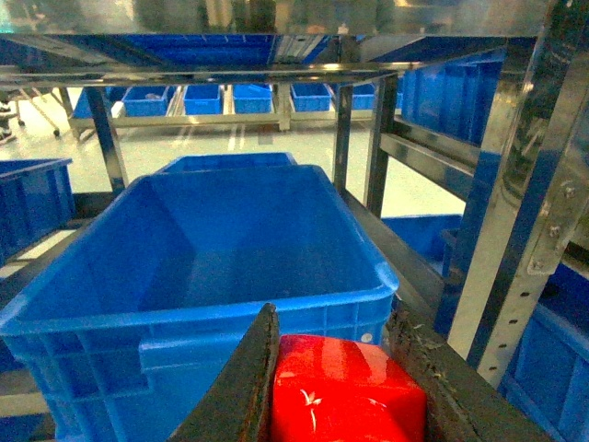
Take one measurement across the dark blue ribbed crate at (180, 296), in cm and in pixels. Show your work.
Actual size ≈ 35.6 cm
Edges: (25, 366), (353, 218)
Size in the image = √((353 - 25)² + (366 - 218)²) = 360 px
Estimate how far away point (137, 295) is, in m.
0.552
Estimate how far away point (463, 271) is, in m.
0.430
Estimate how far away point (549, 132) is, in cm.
35.8
